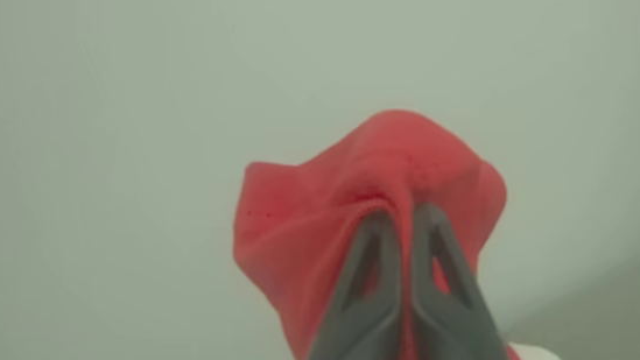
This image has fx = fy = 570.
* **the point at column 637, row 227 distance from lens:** 94.1 centimeters
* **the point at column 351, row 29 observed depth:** 64.7 centimeters
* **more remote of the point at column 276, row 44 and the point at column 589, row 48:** The point at column 589, row 48
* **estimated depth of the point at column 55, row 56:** 54.4 centimeters
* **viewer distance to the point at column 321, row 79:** 64.9 centimeters
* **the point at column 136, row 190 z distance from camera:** 59.9 centimeters
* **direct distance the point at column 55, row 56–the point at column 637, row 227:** 91.2 centimeters
